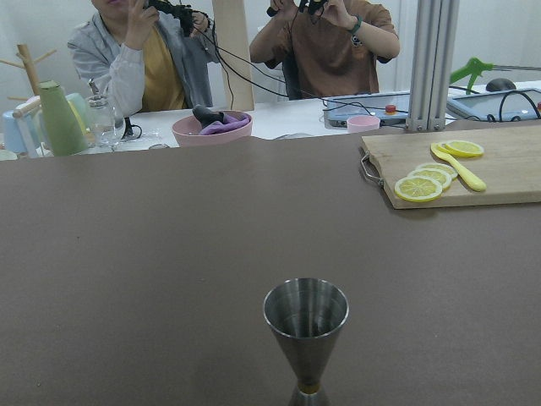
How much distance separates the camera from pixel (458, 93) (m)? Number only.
1.320
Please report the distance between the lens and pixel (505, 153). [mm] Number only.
609
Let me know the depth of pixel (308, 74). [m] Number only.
1.720
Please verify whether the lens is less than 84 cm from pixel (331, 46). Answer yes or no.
No.
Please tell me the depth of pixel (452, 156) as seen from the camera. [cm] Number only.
59.4
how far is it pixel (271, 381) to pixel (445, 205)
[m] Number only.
0.336
